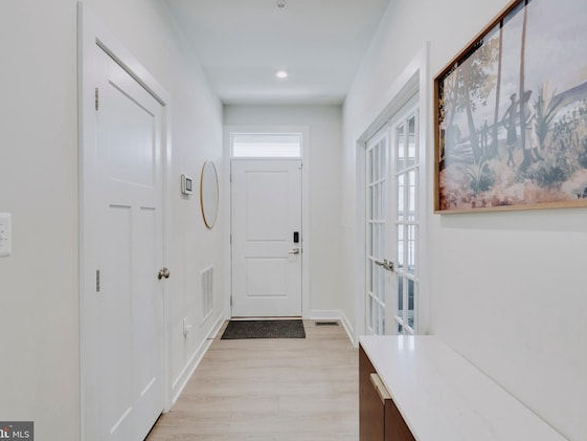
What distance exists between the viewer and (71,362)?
125cm

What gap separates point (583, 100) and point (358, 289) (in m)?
2.68

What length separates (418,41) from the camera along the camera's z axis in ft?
5.72

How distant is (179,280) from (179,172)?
2.51ft

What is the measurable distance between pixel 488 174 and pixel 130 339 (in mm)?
1739

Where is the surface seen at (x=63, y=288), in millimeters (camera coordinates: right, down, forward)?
(-796, 236, 1200)

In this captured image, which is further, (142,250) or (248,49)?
(248,49)

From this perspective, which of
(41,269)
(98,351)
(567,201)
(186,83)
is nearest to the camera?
(567,201)

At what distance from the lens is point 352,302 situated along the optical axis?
3506 mm

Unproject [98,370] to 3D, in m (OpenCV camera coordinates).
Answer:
(-0.80, 0.61, 1.42)

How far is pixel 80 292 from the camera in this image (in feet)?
4.21

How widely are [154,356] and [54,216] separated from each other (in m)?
1.20

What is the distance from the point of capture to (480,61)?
3.74ft

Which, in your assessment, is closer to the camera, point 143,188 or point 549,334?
point 549,334

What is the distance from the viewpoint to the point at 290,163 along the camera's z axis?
4210mm

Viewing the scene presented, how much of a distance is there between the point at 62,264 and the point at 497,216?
1.45 m

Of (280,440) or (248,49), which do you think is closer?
(280,440)

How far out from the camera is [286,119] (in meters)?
4.19

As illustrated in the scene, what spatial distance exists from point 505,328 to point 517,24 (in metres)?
0.86

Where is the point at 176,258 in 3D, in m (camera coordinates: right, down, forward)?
(-0.81, 0.26, 2.39)

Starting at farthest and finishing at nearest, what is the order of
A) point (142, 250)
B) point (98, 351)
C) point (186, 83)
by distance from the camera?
point (186, 83) > point (142, 250) > point (98, 351)

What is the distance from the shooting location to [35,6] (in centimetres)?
105

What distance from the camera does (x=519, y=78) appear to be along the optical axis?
941 mm
